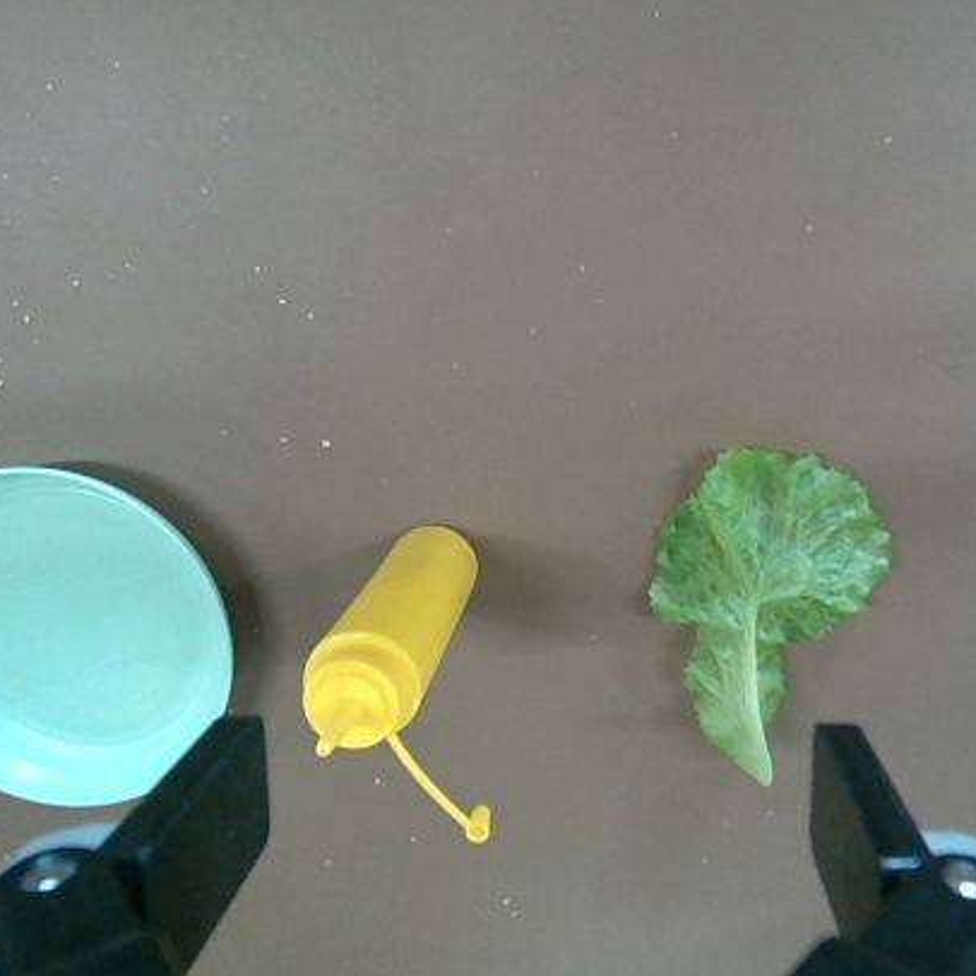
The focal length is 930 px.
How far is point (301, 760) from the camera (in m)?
0.534
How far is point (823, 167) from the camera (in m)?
0.447
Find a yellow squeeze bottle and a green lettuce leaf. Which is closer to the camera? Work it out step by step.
Yellow squeeze bottle: pixel (371, 667), depth ≈ 35.2 cm
Green lettuce leaf: pixel (777, 551), depth ≈ 47.3 cm
Compare the depths: 35.2 < 47.3
Closer: yellow squeeze bottle
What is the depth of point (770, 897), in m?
0.540
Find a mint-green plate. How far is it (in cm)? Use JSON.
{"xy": [51, 628], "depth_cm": 51.7}
